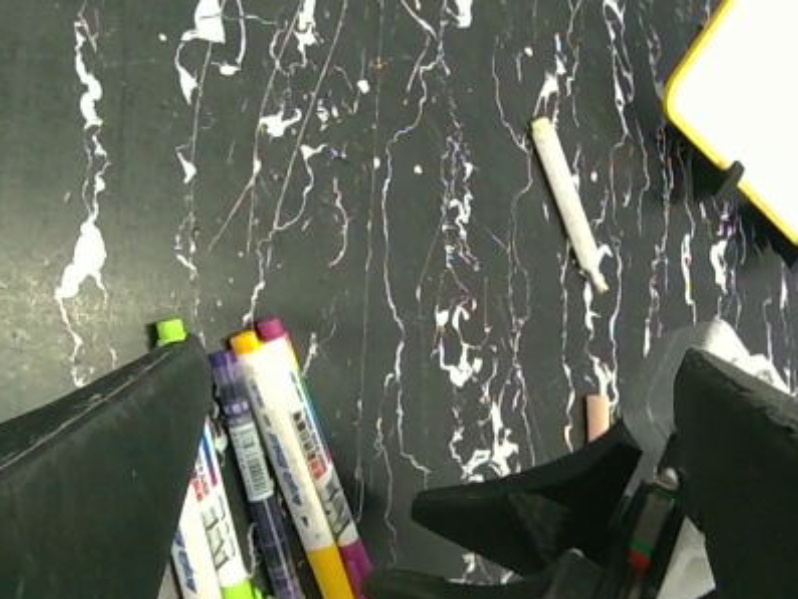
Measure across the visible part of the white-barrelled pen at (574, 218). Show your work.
True size: about 11.4 cm
Edges: (538, 120), (602, 291)
Apparent size = sqrt((602 - 538)^2 + (291 - 120)^2) = 183 px
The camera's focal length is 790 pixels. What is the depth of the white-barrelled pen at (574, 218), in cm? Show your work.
Distance from the camera = focal length * true size / apparent size = 790 * 11.4 / 183 = 49.2 cm
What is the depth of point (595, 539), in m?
0.303
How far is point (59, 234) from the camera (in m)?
0.265
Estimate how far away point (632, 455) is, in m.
0.275
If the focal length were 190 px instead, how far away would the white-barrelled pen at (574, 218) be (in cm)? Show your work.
Distance from the camera = focal length * true size / apparent size = 190 * 11.4 / 183 = 11.8 cm
